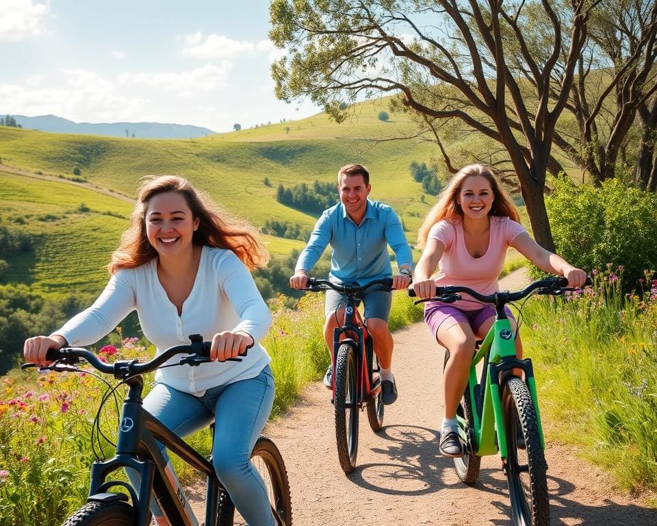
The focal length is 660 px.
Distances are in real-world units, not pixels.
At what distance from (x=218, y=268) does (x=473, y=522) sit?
90.4 inches

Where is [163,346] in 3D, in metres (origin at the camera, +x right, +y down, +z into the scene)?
(-0.77, 0.39, 3.08)

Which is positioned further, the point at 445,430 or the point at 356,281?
the point at 356,281

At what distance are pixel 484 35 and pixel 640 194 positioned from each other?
5.14 metres

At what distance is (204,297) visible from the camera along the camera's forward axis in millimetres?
3039

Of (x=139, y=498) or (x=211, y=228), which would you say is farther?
(x=211, y=228)

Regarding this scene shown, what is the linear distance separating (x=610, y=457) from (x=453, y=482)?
1087mm

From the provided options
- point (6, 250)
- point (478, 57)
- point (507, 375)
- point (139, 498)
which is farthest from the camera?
point (6, 250)

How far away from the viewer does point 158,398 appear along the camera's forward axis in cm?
297

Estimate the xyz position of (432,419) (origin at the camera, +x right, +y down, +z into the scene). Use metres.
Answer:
(1.01, 1.52, 6.40)

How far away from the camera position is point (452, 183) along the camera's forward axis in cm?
462

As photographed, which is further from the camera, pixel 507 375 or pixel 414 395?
pixel 414 395

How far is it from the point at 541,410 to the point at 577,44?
11.7 m

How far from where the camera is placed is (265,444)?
10.4 ft

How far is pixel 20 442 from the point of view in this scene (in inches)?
166

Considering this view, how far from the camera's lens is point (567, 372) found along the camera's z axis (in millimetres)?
5844

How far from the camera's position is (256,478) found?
2746mm

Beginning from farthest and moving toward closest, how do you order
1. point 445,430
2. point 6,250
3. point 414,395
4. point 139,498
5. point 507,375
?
point 6,250 > point 414,395 > point 445,430 > point 507,375 > point 139,498

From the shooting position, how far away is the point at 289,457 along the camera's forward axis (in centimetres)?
550

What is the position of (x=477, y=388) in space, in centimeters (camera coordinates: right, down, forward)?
(91, 77, 404)

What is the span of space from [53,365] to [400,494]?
289 centimetres

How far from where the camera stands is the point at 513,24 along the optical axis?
16375mm

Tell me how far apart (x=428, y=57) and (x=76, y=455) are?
674 inches
